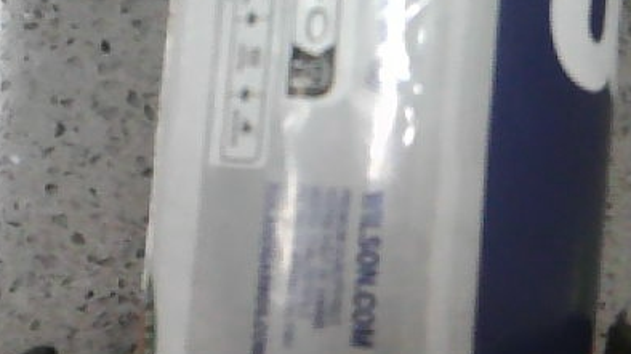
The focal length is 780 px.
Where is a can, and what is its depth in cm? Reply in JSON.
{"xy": [378, 212], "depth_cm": 8.3}
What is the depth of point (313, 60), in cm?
8.4
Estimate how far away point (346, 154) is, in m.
0.083
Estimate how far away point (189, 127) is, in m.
0.092
